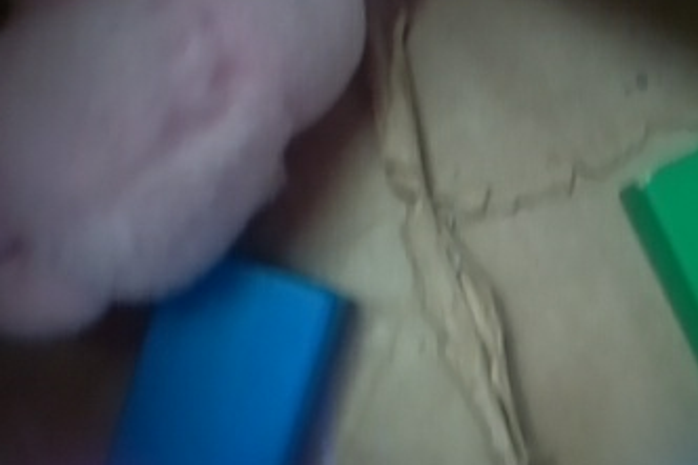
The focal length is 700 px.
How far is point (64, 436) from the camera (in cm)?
14.9
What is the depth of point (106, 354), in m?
0.148
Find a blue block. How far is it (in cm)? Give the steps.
Position in the image: (238, 350)
Edge pixels: (130, 398), (299, 455)
Size in the image = sqrt((299 - 130)**2 + (455 - 398)**2) = 178 px
Actual size ~ 3.5 cm
Depth = focal length * actual size / size in the image = 700 * 3.5 / 178 = 13.8 cm
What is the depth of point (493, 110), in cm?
14.9
